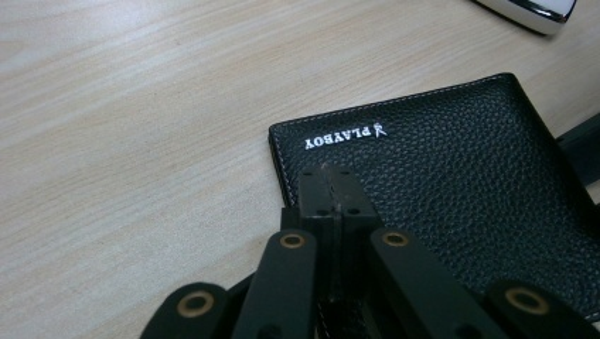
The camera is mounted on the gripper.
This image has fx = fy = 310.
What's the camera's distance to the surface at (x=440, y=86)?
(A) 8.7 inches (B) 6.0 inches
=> (B)
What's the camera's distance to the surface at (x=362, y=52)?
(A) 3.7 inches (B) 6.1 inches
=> (B)
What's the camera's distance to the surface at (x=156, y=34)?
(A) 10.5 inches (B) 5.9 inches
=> (B)
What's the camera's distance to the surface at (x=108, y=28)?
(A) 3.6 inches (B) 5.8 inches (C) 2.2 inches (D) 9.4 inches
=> (B)
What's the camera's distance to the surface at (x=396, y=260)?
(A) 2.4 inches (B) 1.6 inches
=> (A)
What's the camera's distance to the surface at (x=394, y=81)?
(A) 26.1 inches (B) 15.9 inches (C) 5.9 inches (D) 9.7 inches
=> (C)
